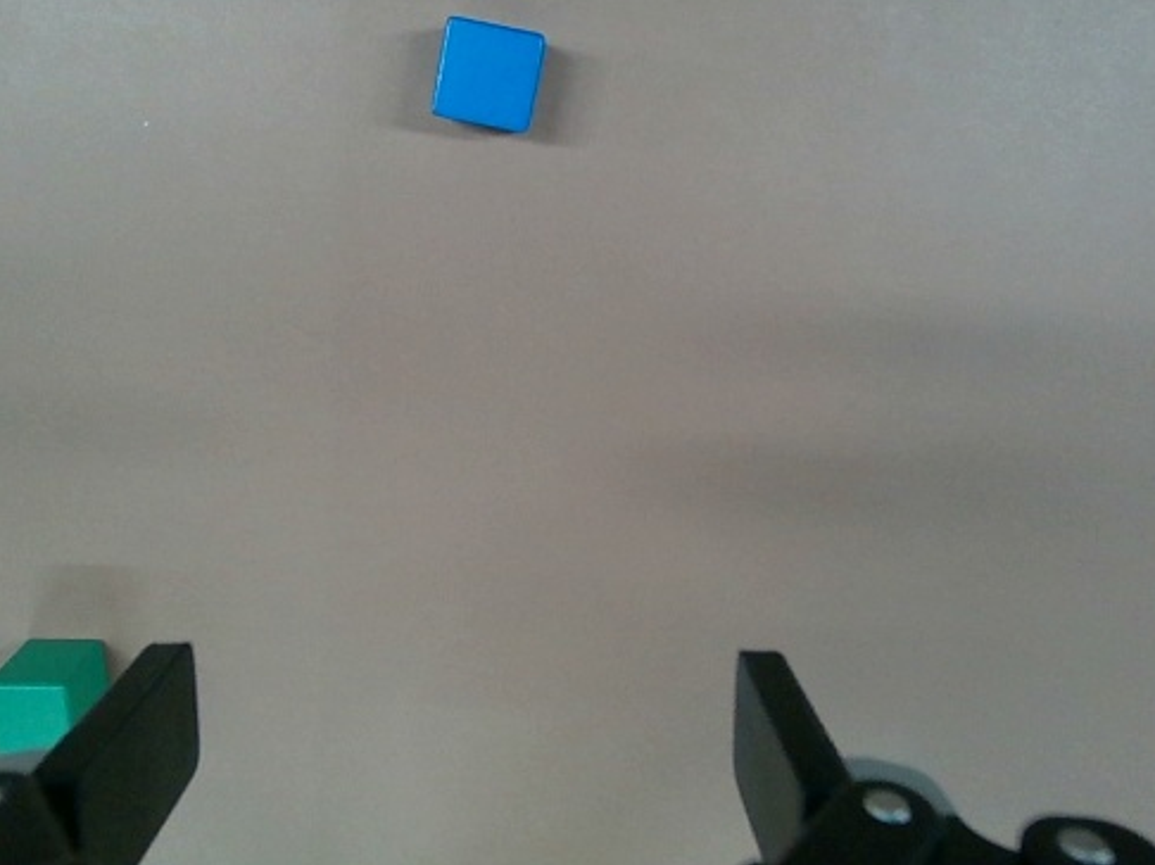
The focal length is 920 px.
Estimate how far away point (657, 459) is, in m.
0.559
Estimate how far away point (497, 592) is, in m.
0.581
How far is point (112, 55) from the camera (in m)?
0.499
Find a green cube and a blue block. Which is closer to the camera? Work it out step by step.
Green cube: pixel (51, 680), depth ≈ 54.4 cm
Blue block: pixel (490, 62), depth ≈ 45.4 cm
Compare the depths: 45.4 < 54.4
Closer: blue block
